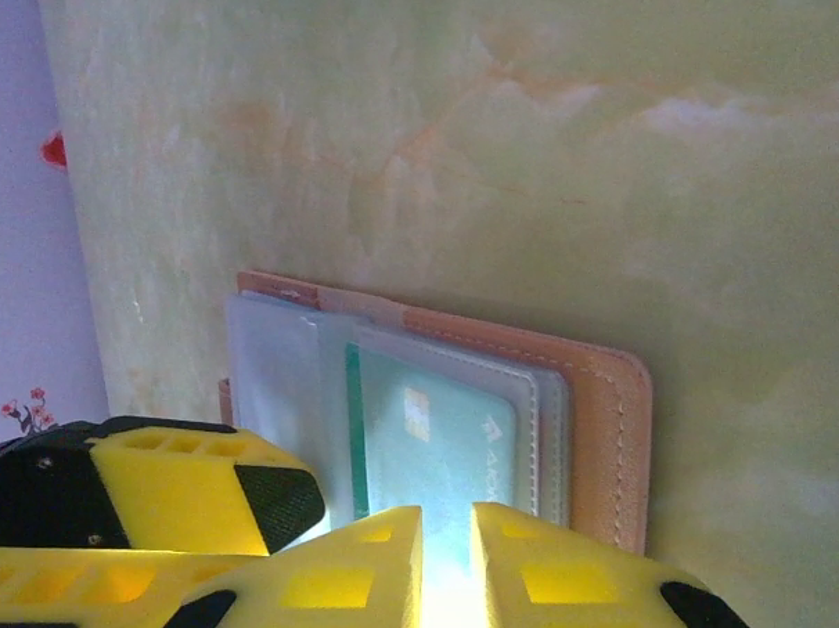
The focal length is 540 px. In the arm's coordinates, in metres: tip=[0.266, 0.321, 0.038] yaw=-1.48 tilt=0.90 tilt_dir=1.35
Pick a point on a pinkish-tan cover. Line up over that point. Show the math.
Pinkish-tan cover: pixel (605, 429)
Going straight down, the gripper lands at: (498, 504)
Error right in the image: about 0.017 m
Error up in the image: about 0.019 m
Image right, in the arm's axes = (cos(yaw), sin(yaw)) = (cos(-1.48), sin(-1.48)) = (0.091, -0.996)
Image up, in the arm's axes = (-sin(yaw), cos(yaw)) = (0.996, 0.091)
Move = error right * image right + error up * image up = 0.017 * (0.091, -0.996) + 0.019 * (0.996, 0.091) = (0.020, -0.015) m
Goal = tip + move = (0.266, 0.321) + (0.020, -0.015) = (0.286, 0.306) m
Distance to move = sqrt(0.020^2 + (-0.015)^2) = 0.025 m
Lined up before the move (within 0.02 m)? 0.025 >= 0.02, so no
